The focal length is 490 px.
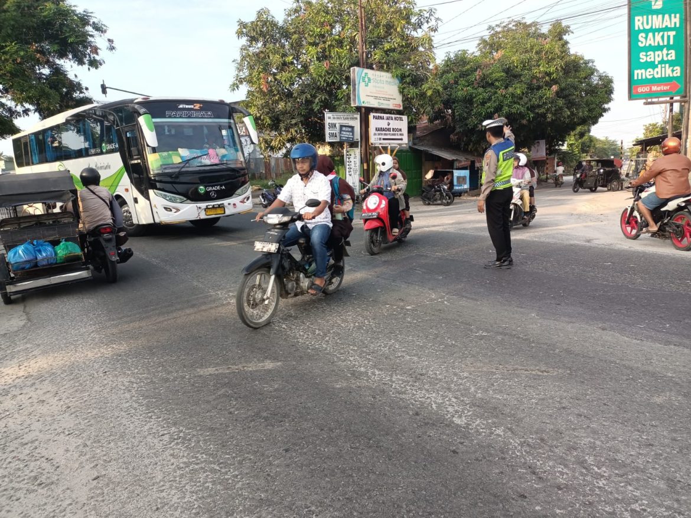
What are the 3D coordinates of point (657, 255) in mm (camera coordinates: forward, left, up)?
(7203, -4594, 57)

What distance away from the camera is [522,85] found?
886 inches

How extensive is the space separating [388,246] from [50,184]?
5314mm

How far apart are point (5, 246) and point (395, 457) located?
592 cm

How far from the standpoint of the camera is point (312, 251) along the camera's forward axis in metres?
5.12

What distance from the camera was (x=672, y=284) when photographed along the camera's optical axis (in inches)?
217

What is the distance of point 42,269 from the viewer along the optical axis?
6.20 meters

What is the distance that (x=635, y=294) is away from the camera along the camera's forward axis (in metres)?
5.19

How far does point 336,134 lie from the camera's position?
59.9 ft

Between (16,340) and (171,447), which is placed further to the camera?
(16,340)

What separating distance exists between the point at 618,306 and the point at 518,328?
4.30 feet

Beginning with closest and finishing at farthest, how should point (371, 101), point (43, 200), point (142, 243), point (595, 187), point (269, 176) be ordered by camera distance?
point (43, 200) → point (142, 243) → point (371, 101) → point (595, 187) → point (269, 176)

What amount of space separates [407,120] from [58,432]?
1915cm

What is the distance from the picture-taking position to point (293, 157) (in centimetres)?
484

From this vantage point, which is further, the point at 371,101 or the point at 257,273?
the point at 371,101

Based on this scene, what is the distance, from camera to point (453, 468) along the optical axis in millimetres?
2336

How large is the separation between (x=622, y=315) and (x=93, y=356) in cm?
471

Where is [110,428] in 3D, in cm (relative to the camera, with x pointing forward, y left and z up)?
(288, 139, -100)

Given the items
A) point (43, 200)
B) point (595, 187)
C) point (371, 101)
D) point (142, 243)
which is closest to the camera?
point (43, 200)

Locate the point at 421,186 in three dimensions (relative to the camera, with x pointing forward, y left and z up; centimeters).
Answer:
(2436, -381, 364)

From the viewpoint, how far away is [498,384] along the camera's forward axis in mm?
3195

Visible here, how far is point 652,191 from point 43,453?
868cm
